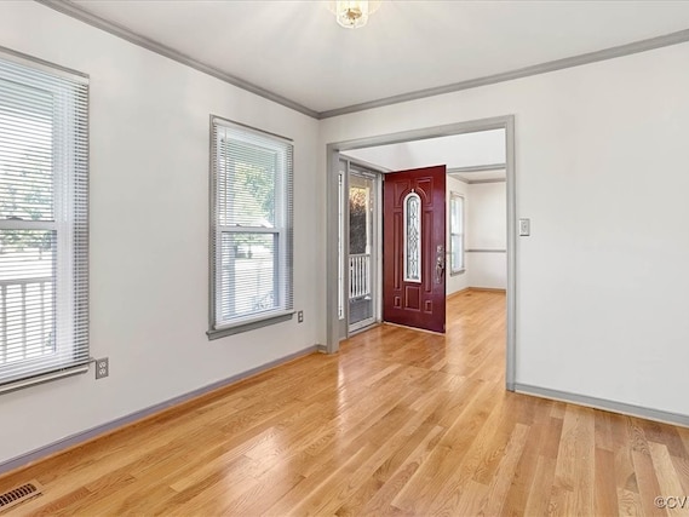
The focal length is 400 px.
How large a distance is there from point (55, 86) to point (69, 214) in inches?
27.9

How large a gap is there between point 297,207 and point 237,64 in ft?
4.53

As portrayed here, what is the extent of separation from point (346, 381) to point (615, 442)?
1.89 m

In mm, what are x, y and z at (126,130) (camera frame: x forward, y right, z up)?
(2562, -1391, 818)

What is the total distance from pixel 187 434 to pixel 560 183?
10.1ft

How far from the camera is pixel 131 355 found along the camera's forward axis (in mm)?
2612

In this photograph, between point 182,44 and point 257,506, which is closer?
point 257,506

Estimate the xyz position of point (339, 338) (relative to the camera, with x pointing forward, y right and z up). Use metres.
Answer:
(4.82, -0.06, -0.96)

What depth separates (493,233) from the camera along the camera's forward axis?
907 cm

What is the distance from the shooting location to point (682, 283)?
2591 mm

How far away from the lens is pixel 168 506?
5.92 ft

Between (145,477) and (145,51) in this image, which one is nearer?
(145,477)

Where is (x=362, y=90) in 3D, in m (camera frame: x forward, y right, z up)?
(3.56, 0.16, 1.49)

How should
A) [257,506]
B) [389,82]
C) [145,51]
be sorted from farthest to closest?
1. [389,82]
2. [145,51]
3. [257,506]

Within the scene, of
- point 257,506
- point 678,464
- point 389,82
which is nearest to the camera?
point 257,506

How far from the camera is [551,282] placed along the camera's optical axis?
3.03 meters

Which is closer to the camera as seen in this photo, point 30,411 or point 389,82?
point 30,411

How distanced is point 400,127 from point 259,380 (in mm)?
2581

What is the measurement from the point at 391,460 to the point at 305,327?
211 centimetres

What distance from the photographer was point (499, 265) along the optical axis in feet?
29.2

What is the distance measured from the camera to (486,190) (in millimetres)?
9149

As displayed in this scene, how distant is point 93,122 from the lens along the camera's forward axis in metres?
2.39

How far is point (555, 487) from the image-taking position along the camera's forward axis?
195 cm
